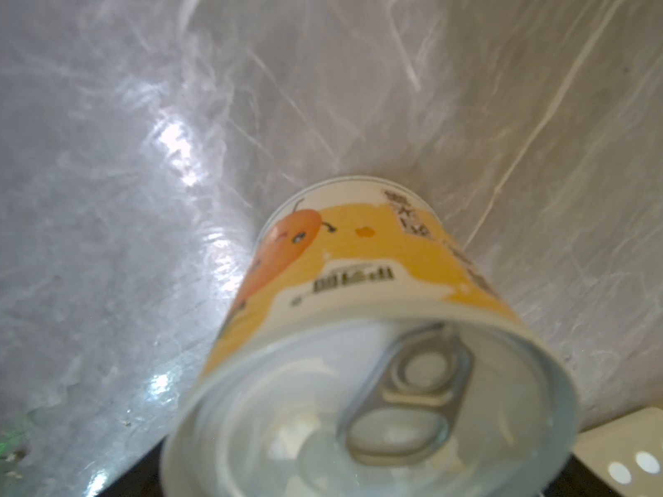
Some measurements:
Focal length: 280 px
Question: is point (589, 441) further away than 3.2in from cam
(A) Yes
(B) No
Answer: (A)

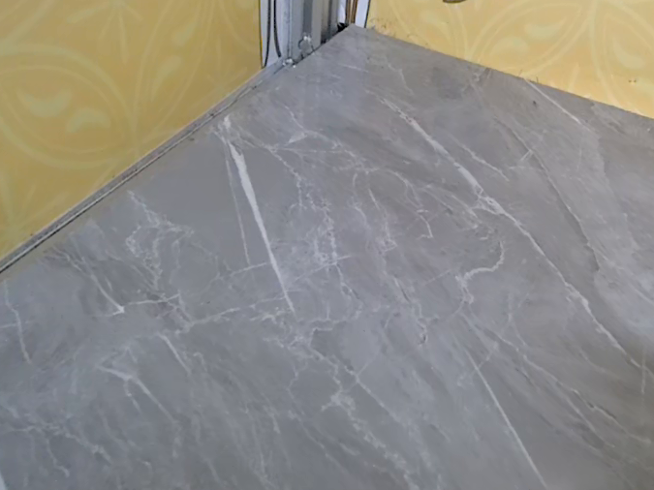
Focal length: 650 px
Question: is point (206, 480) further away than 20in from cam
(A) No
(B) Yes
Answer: (A)

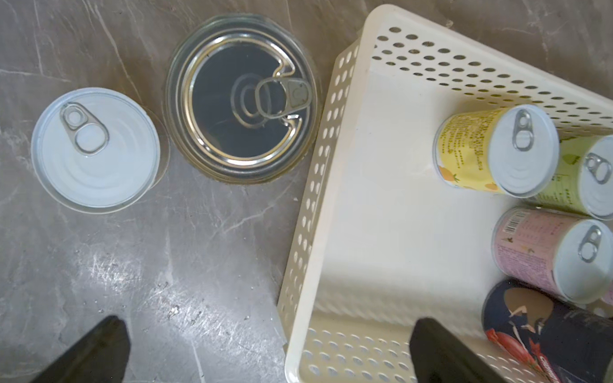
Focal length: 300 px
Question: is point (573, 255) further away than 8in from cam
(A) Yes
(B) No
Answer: (A)

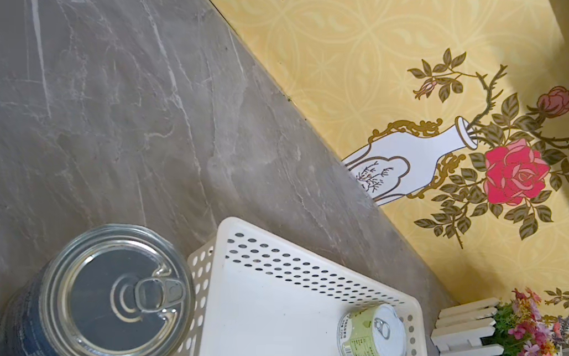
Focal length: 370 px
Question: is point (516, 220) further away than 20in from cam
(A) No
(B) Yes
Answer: (B)

